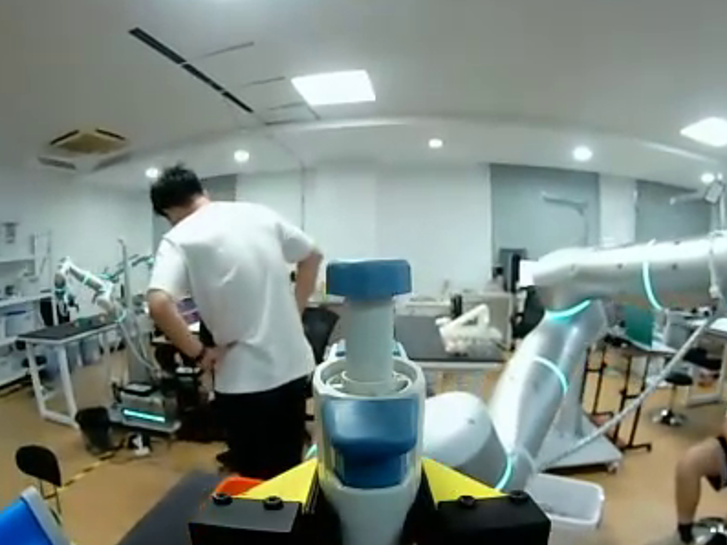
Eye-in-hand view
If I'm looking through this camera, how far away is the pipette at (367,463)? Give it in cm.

7.9 centimeters

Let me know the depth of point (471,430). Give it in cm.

35.8 centimeters

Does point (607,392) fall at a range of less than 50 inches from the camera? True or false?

False

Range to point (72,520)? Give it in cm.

127.1 centimeters

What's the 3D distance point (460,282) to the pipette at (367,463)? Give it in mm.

5385 millimeters

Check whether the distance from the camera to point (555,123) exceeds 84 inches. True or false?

True

